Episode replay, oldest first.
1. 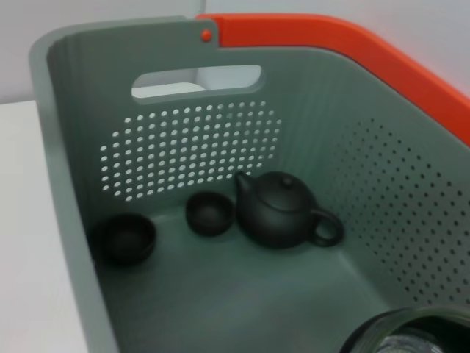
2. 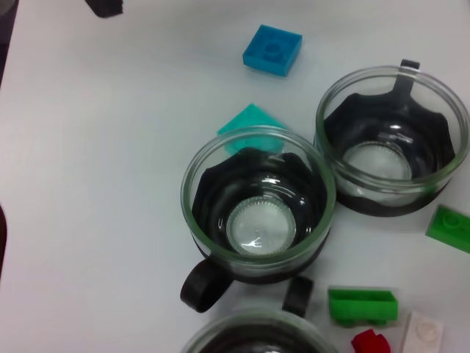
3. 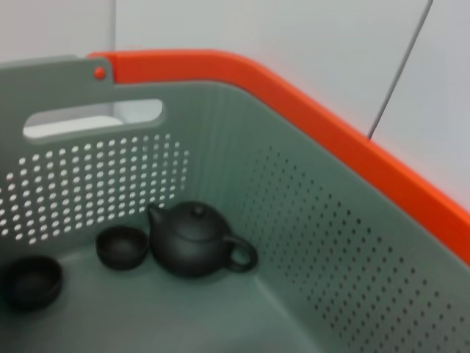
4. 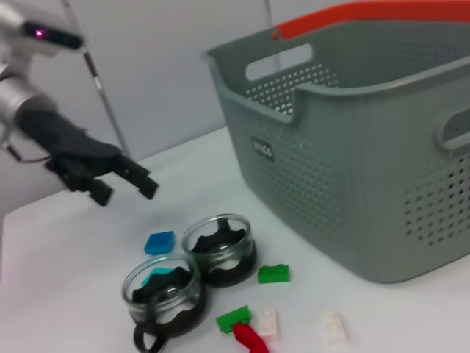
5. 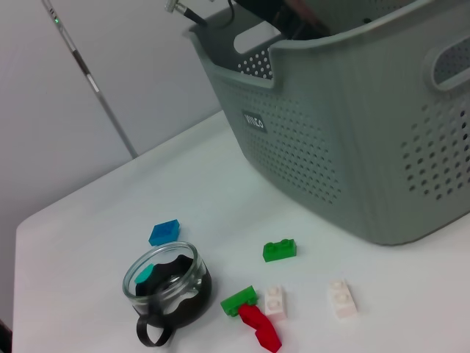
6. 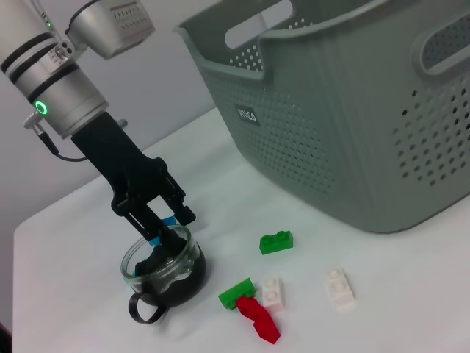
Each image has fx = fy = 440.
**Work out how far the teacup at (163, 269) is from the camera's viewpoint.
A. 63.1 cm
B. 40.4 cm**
B

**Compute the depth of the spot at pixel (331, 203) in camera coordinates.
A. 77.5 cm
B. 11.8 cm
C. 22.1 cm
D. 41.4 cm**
D

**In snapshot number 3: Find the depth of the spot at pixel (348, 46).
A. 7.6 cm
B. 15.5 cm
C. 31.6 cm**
C

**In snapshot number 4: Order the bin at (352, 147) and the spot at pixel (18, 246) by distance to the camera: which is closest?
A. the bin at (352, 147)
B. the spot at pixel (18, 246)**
A

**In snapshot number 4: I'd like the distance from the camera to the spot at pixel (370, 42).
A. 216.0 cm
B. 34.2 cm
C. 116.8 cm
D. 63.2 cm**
D

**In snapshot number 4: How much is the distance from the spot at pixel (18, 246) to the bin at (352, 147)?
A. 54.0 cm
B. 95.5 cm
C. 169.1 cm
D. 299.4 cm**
A

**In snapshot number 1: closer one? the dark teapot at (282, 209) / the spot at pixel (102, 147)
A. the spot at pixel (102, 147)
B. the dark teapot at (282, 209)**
A

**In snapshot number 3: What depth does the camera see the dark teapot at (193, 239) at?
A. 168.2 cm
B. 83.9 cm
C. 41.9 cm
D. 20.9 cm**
C

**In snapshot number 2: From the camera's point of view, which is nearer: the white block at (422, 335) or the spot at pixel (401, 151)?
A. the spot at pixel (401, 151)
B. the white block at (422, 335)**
B

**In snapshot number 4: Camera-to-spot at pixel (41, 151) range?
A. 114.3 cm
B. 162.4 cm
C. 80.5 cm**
C

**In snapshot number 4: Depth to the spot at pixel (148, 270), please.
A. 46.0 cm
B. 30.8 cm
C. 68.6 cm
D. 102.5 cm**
A

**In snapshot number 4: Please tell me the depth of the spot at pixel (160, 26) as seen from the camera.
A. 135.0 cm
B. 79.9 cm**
B

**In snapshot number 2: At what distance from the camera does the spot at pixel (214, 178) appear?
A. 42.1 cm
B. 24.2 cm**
B

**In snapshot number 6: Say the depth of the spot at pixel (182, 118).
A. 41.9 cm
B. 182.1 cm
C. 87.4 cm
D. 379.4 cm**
C

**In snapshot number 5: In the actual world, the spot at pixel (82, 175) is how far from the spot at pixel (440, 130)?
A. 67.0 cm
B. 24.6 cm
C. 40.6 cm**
A

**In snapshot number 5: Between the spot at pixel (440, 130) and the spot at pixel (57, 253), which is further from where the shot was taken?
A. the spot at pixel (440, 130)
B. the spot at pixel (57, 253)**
B

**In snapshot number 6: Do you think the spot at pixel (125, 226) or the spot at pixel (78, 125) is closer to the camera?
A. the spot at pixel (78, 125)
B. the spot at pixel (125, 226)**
A

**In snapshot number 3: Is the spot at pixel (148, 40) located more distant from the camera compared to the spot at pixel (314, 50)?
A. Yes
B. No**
A

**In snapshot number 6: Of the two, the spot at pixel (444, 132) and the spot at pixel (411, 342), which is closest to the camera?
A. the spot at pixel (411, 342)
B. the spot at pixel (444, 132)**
A

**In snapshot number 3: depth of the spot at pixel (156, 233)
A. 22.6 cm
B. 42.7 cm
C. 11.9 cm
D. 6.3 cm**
B

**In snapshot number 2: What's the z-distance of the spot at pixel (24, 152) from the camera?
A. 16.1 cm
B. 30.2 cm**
B

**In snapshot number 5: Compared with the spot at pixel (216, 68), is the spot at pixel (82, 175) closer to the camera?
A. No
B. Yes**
A

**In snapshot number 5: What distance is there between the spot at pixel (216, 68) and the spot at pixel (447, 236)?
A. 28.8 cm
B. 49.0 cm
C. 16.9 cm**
A

